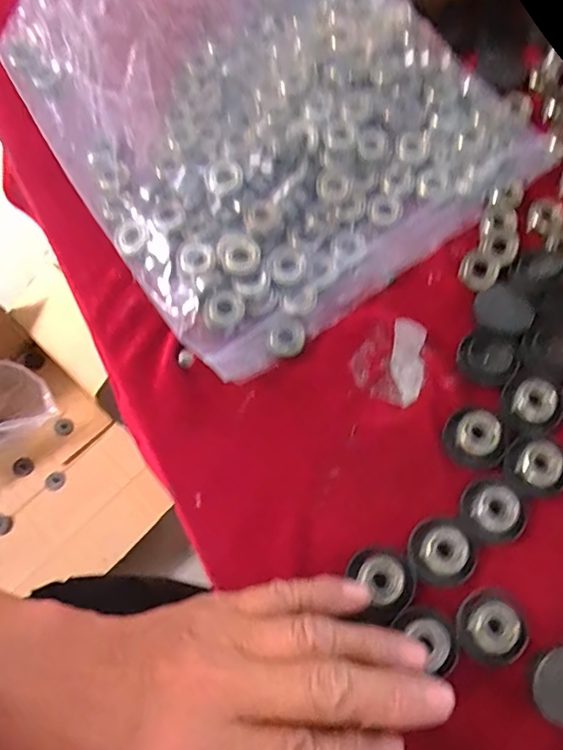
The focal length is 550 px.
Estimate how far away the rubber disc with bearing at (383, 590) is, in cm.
26.1
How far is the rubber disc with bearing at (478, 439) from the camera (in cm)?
28.1
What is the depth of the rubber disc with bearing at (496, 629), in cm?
26.1
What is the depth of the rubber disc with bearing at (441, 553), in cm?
26.5
